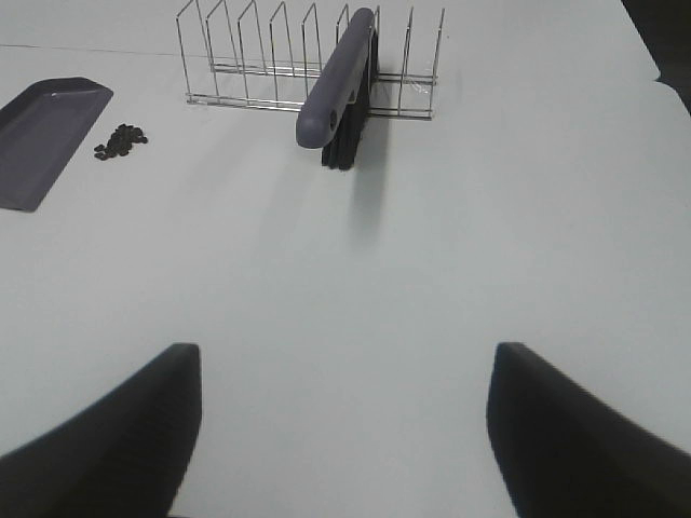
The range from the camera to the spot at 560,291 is 17.8 inches.
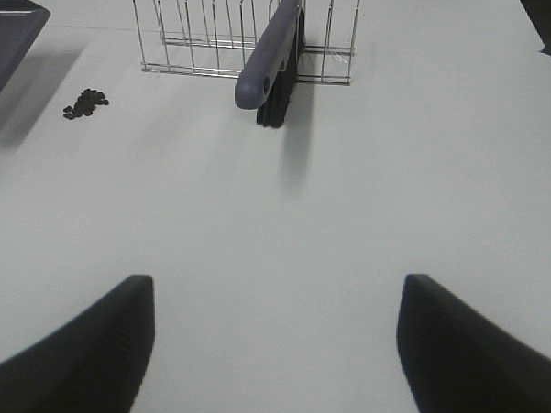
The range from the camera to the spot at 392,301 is 15.9 inches.
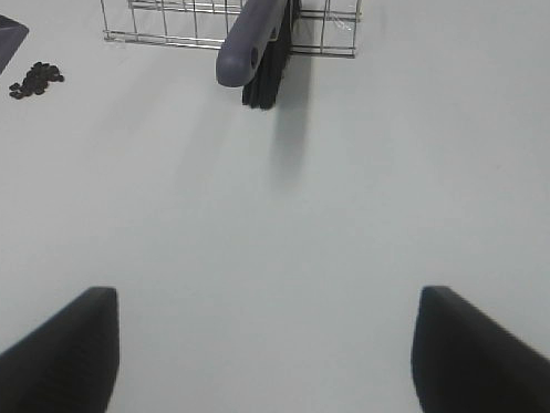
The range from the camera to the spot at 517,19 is 26.8 inches.
